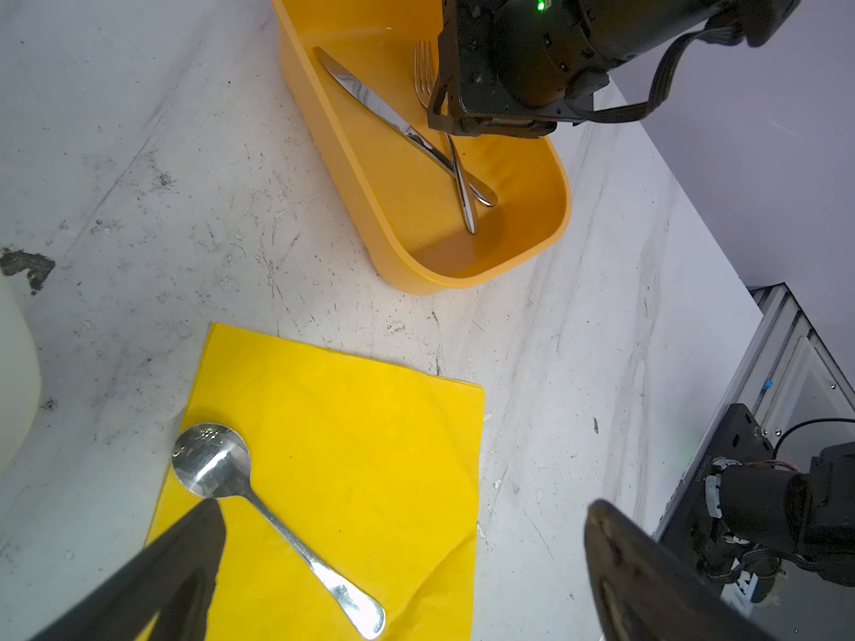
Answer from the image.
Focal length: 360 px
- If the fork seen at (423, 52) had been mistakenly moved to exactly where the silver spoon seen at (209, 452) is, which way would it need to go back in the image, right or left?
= right
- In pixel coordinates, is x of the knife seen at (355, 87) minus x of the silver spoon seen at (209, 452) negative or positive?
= positive
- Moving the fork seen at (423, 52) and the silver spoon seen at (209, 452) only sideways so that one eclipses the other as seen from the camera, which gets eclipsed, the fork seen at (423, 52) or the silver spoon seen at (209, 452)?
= the fork
